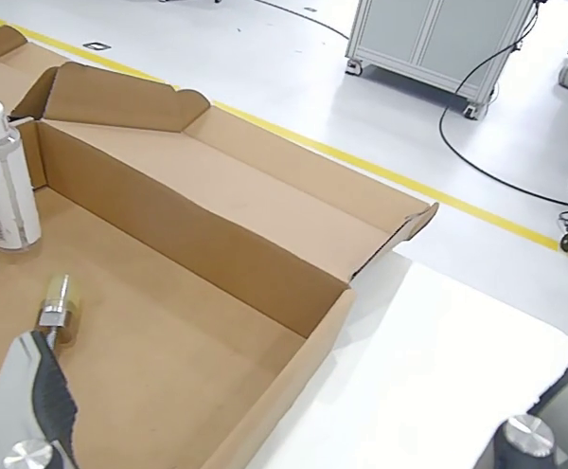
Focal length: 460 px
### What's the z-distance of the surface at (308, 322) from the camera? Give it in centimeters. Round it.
36

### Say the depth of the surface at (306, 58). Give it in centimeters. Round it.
314

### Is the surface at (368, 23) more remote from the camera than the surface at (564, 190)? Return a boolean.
True

